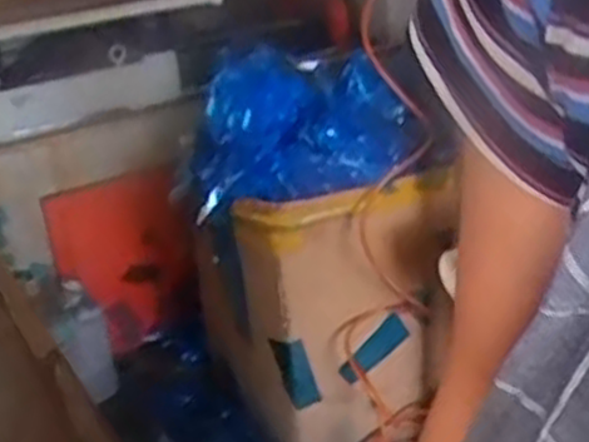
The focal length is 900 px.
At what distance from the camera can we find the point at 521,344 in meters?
0.23

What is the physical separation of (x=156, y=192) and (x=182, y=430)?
17.28 inches

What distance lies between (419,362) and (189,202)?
485 millimetres

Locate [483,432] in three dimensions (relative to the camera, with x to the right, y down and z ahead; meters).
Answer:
(0.052, 0.059, 0.247)

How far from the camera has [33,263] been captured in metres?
1.59

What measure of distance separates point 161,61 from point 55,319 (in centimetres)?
49.5

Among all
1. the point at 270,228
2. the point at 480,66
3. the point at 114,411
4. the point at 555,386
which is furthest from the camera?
the point at 114,411

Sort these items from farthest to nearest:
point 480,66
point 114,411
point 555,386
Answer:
1. point 114,411
2. point 480,66
3. point 555,386

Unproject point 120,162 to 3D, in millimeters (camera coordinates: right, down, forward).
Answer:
(-304, -103, 1608)

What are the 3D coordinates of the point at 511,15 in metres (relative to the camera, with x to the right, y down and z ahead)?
(0.059, -0.056, 0.243)

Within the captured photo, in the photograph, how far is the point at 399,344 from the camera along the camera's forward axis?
149.8 cm

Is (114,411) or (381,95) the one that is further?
(114,411)

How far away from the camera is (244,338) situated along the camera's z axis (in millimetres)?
1497

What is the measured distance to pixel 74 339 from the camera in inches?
64.79

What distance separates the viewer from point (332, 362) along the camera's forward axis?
1.47m

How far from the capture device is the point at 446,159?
1.41 metres

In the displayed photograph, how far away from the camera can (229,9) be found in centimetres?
166.1

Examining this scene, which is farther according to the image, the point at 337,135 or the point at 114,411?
the point at 114,411

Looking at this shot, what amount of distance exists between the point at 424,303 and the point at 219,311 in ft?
1.11

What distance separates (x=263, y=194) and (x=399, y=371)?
0.42 metres

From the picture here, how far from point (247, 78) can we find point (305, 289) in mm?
368

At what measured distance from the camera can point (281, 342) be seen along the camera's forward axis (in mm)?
1416

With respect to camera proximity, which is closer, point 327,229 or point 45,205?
point 327,229
